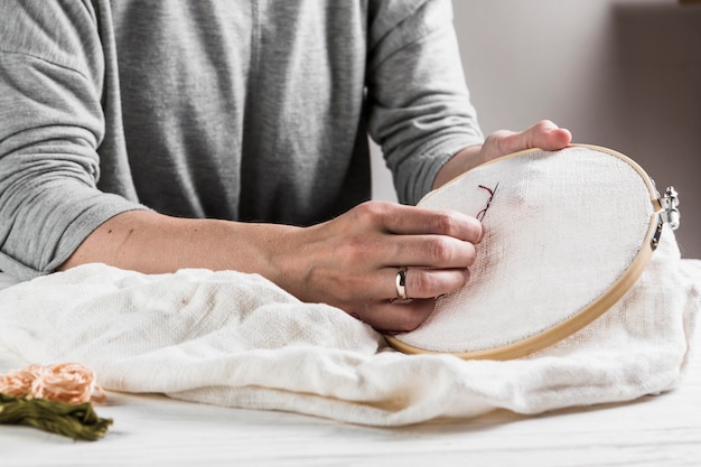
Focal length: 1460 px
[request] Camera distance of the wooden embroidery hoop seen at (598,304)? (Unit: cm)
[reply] About 88.5 centimetres from the camera.
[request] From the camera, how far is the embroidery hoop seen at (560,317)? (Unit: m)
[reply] I'd estimate 0.885 metres.
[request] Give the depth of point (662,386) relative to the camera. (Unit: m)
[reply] It's about 0.856 metres away.
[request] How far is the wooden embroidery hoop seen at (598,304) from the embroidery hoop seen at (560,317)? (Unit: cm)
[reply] Close to 2.4 centimetres.
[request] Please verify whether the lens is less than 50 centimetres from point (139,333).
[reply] No
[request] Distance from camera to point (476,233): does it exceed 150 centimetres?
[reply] No
